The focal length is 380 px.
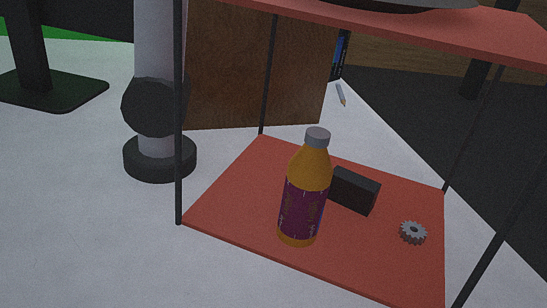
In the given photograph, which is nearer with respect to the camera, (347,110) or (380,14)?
(380,14)

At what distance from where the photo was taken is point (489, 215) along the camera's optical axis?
81.73 inches

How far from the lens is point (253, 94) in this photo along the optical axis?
744 mm

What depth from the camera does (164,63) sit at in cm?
50.9

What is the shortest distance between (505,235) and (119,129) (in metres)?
0.632

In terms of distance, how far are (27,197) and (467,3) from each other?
604 millimetres

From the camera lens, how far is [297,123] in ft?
2.689

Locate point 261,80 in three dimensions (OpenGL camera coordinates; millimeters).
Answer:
(-23, 143, -733)

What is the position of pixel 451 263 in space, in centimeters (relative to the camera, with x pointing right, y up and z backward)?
(24.9, -15.3, -52.7)

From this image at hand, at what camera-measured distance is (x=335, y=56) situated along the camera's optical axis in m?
1.028

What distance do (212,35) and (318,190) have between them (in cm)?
35.8

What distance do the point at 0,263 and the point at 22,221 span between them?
0.069 metres

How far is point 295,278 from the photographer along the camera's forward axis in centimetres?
47.0

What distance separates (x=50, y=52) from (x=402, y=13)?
943 millimetres

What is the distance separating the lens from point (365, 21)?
0.327m

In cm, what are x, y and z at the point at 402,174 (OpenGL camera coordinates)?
(24.2, -3.8, -70.7)

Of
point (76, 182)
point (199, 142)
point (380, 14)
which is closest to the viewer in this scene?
point (380, 14)

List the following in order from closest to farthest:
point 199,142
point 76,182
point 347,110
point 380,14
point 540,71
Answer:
point 540,71, point 380,14, point 76,182, point 199,142, point 347,110

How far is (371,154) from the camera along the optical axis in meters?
0.753

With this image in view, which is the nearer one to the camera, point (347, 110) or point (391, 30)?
point (391, 30)

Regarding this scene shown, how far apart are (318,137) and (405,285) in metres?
0.221

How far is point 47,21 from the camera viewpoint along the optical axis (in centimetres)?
71.7

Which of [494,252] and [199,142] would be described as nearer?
[494,252]
